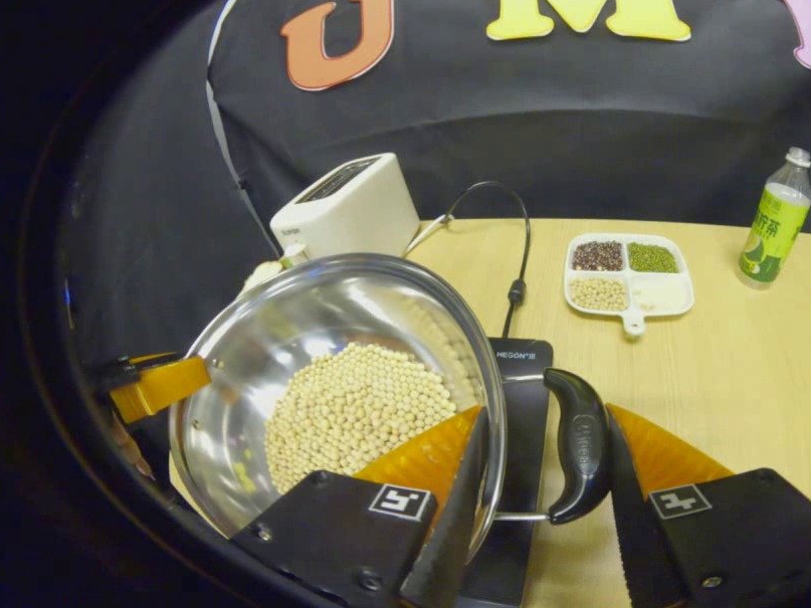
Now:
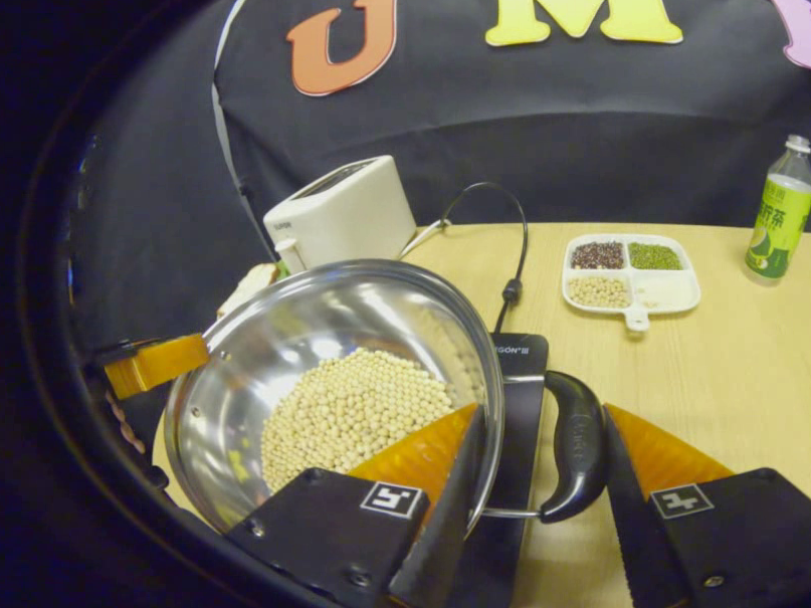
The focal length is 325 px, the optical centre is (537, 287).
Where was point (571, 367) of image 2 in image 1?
[572, 367]
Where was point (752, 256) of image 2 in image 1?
[745, 261]
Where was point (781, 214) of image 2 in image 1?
[775, 224]
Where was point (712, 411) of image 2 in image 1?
[699, 411]
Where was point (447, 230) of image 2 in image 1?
[451, 225]
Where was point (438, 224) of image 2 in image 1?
[442, 219]
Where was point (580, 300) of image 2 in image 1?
[581, 303]
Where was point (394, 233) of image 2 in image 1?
[399, 230]
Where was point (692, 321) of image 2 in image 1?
[686, 323]
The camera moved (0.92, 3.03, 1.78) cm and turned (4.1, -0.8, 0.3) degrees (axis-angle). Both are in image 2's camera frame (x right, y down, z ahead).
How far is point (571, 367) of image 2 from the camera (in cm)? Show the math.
Match in image 1: (572, 367)
Lens distortion: too large to triangulate
Depth ~ 29.2 cm
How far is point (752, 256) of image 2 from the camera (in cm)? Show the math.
Match in image 1: (745, 261)
Lens distortion: too large to triangulate
Depth ~ 35.3 cm
